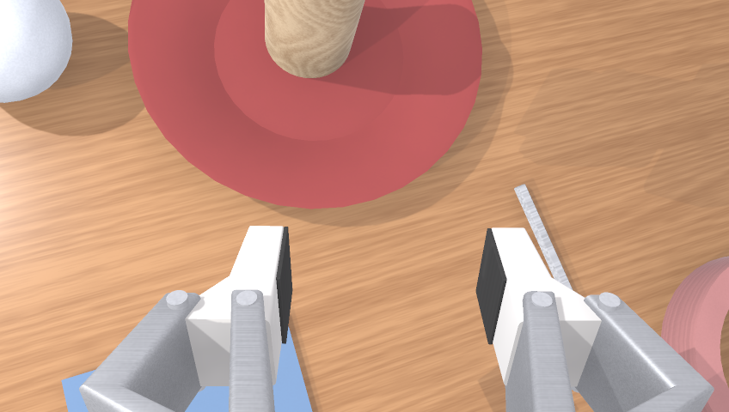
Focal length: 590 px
- range to the spot at 554,152: 11.7 inches
- real distance the spot at 294,39 to the spot at 288,13: 0.7 inches
- depth reading for the plate at pixel 308,120: 10.9 inches
- the spot at 409,317 depth (from camera): 10.6 inches
